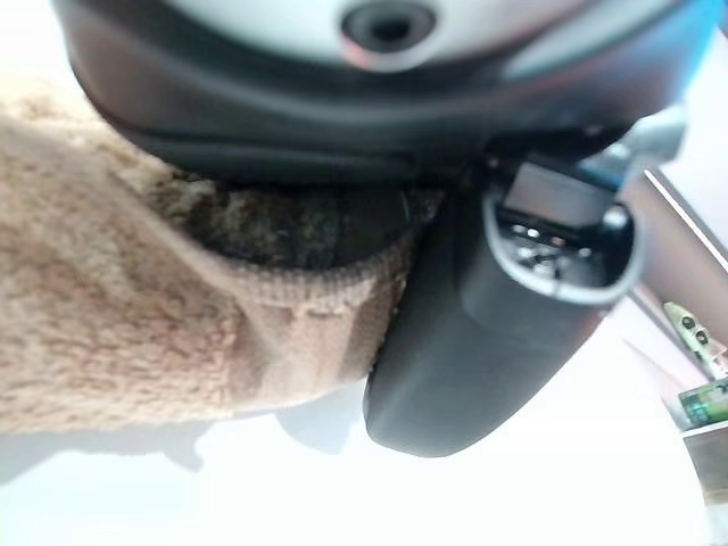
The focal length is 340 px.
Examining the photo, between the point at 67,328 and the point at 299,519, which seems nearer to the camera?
the point at 67,328

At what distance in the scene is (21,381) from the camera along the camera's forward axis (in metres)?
0.066

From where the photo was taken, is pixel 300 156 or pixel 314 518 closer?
pixel 300 156

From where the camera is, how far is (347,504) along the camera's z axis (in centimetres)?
12.8

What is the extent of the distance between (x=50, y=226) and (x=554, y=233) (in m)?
0.088

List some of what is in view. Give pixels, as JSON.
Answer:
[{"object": "fluffy cloth", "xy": [126, 330]}]

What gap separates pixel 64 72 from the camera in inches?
4.71

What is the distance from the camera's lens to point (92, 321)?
0.221ft

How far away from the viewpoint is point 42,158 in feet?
0.201

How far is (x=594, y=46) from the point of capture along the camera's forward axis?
4.3 centimetres

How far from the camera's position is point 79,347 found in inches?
2.66

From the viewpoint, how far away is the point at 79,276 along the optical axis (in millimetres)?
65

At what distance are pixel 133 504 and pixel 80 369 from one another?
0.187ft

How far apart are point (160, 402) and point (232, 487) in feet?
0.172

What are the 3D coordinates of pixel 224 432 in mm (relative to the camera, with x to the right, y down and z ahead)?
(-54, 50, 118)

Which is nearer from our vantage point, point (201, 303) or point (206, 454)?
point (201, 303)

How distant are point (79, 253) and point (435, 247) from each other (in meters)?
0.067

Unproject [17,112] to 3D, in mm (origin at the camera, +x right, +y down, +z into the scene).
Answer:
(-92, -44, 84)
